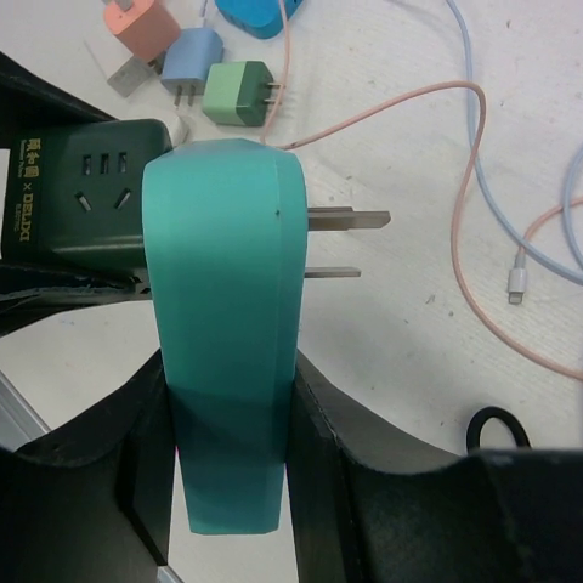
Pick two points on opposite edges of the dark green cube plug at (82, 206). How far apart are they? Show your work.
Physical size ≈ 5.2 cm
Endpoints: (74, 266), (94, 124)
Size in the image = √((94 - 74)² + (266 - 124)²) = 143 px
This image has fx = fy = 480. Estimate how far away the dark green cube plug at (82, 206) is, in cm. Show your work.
Depth = focal length · physical size / size in the image = 480 · 5.2 / 143 = 17.5 cm
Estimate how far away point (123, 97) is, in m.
0.426
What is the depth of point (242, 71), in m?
0.349
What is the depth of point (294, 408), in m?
0.116
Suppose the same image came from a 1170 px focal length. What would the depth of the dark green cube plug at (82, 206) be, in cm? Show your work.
Depth = focal length · physical size / size in the image = 1170 · 5.2 / 143 = 42.5 cm
